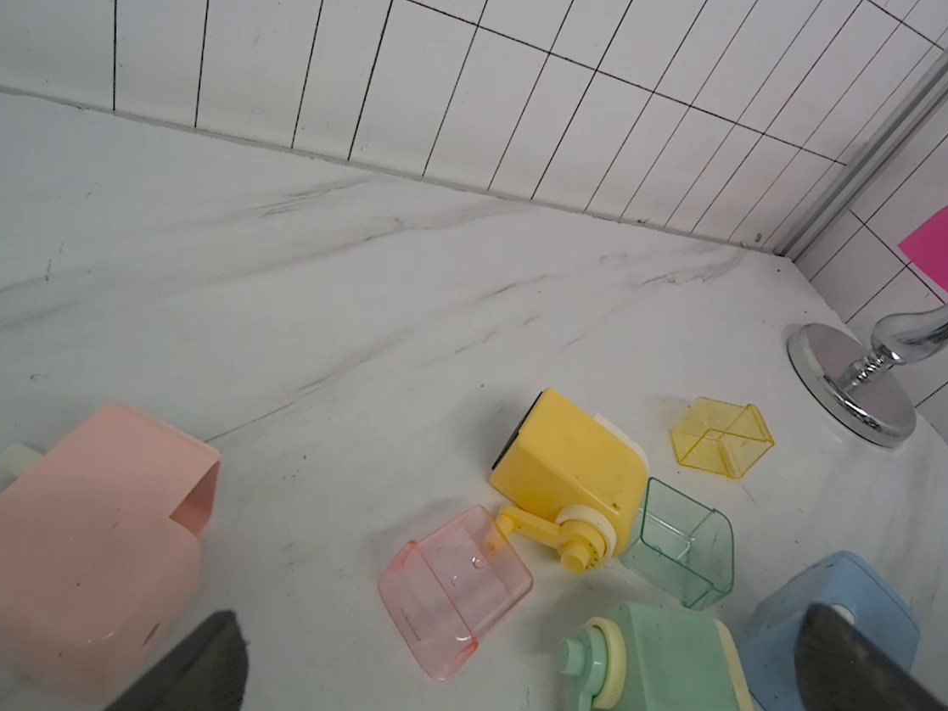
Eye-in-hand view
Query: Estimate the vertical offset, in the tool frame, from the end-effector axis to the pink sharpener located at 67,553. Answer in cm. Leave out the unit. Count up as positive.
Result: -6.3
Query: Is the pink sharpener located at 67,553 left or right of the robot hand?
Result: left
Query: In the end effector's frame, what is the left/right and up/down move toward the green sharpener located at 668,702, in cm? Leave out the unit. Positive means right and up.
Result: (7.2, -16.1)
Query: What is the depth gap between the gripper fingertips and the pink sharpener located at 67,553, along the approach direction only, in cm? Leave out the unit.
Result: 7.0
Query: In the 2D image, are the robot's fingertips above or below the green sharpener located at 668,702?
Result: above
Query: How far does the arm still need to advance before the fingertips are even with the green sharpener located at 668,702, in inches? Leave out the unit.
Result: 3.3
